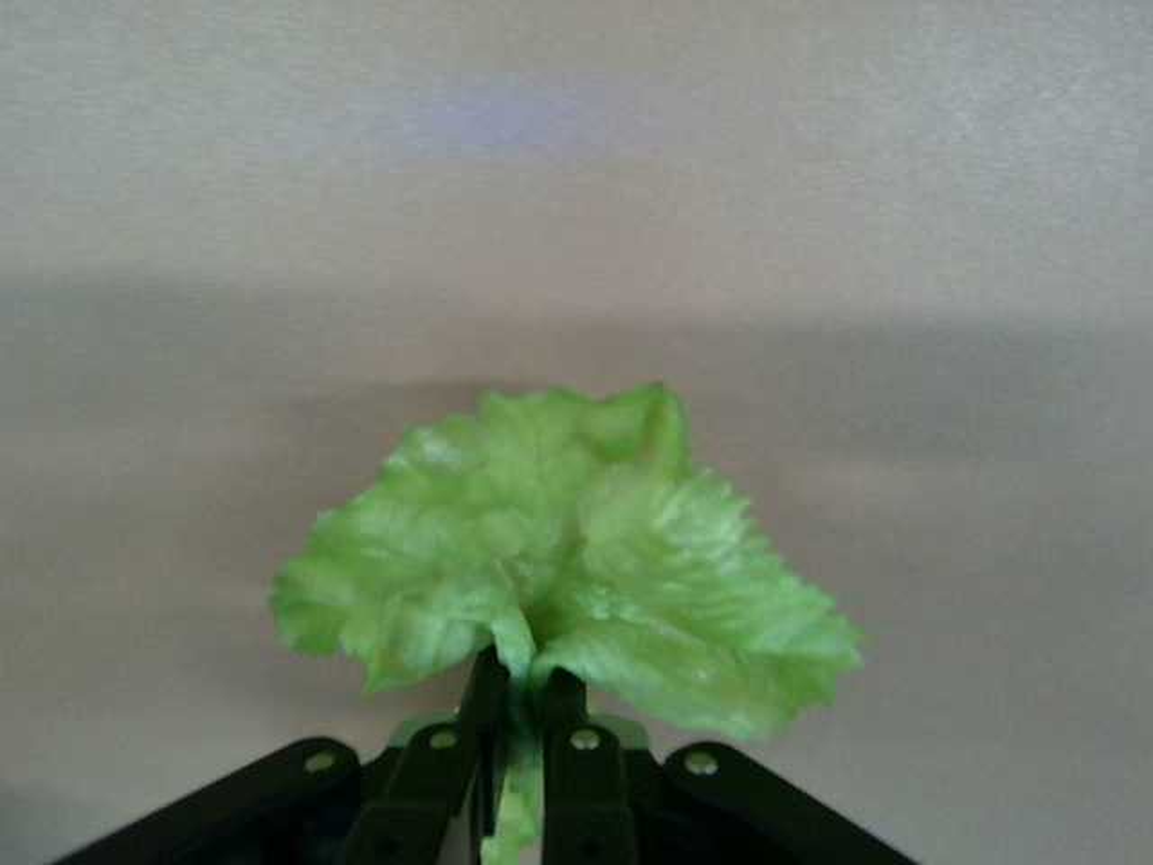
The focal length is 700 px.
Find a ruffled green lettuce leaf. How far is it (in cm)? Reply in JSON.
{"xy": [568, 568], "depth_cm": 13.8}
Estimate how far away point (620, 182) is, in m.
0.141
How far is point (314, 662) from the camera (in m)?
0.171
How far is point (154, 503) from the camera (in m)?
0.158
